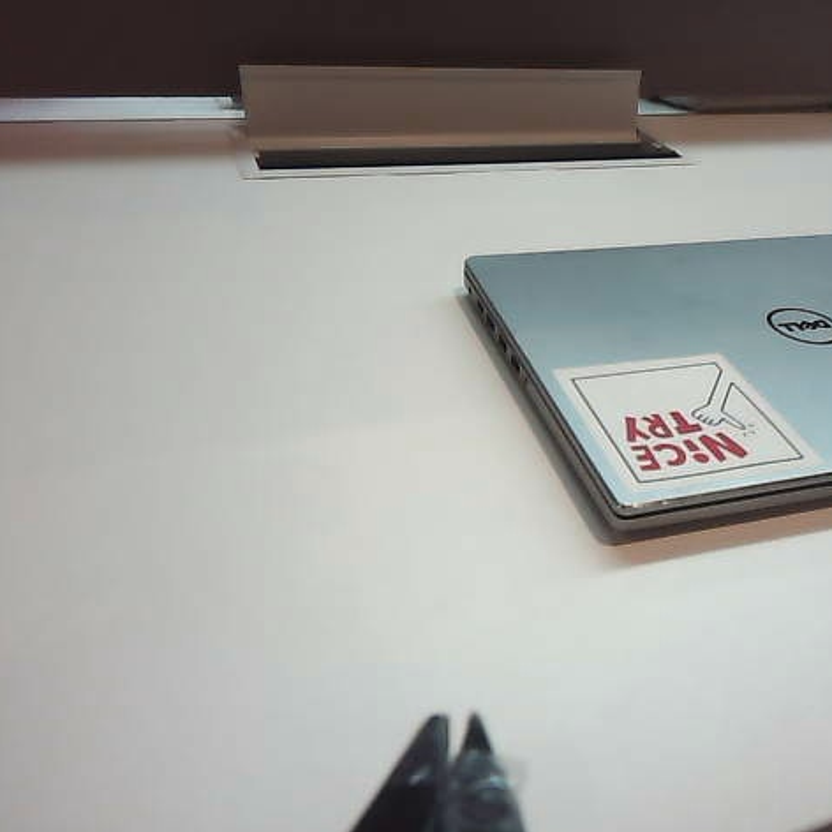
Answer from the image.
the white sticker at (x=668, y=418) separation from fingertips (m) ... 0.267
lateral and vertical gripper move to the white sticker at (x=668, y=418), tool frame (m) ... right 0.066 / down 0.088
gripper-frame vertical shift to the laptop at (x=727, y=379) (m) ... down 0.086
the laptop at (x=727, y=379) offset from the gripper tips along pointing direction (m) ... 0.280
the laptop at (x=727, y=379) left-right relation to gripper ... right
